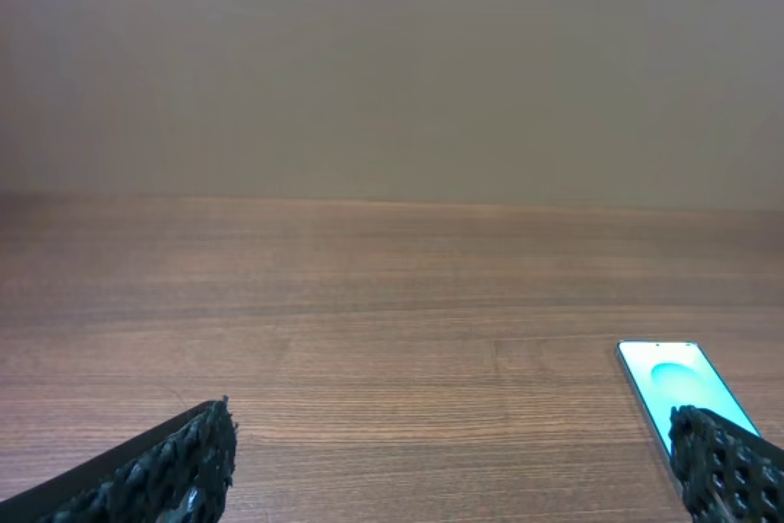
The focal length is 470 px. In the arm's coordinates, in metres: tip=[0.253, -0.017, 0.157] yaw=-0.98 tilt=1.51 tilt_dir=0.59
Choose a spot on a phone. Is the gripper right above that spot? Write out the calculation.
Phone: at (675, 379)
Going straight down, the gripper lands: below the image
Gap right in the image ≈ 0.171 m
Gap up in the image ≈ 0.197 m
Image right, in the arm's axes = (cos(yaw), sin(yaw)) = (cos(-0.98), sin(-0.98)) = (0.557, -0.830)
Image up, in the arm's axes = (-sin(yaw), cos(yaw)) = (0.830, 0.557)
Move = gap right × image right + gap up × image up = 0.171 × (0.557, -0.830) + 0.197 × (0.830, 0.557) = (0.259, -0.032) m
New position = tip + move = (0.253, -0.017) + (0.259, -0.032) = (0.512, -0.049) m
Length of the move = √(0.259² + (-0.032)²) = 0.261 m
Lined up (within 0.02 m)? 0.261 ≥ 0.02, so no
